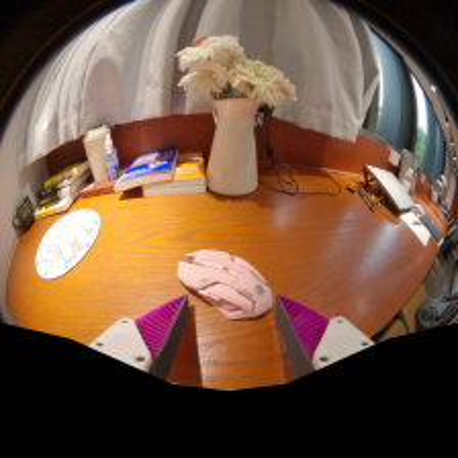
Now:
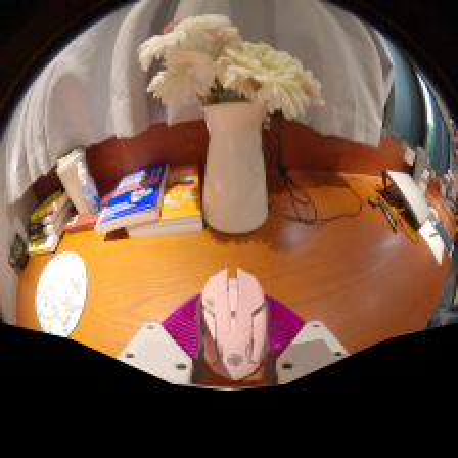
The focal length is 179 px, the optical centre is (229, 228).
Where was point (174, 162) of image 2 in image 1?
[183, 148]
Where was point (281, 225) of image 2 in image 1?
[268, 194]
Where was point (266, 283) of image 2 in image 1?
[254, 228]
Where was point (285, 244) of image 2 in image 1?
[270, 205]
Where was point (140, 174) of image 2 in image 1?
[154, 154]
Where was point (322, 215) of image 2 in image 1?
[302, 190]
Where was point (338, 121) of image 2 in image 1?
[316, 118]
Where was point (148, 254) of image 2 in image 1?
[159, 206]
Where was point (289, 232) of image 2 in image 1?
[274, 198]
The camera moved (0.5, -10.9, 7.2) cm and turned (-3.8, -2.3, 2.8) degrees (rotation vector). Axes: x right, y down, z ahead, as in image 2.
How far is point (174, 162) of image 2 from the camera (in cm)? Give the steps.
Match in image 1: (183, 148)
Lens distortion: too large to triangulate
Depth by eye: about 43.8 cm
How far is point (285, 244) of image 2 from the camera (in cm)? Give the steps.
Match in image 1: (270, 205)
Lens distortion: small
Corrected for the turn = (270, 205) rotated by (3.8, 2.3, -2.8) degrees = (277, 190)
Shift in y = 190 - 244 = -54 px
Pixels from centre = 190 - 228 = -38 px
Depth = (focal length * move down - pixels from centre * move ahead) / shift = (179 * (-10.9) - (-38) * 7.2) / (-54) = (-1951.1 - (-273.6)) / (-54) = -1677.5 / (-54) = 31.1 cm
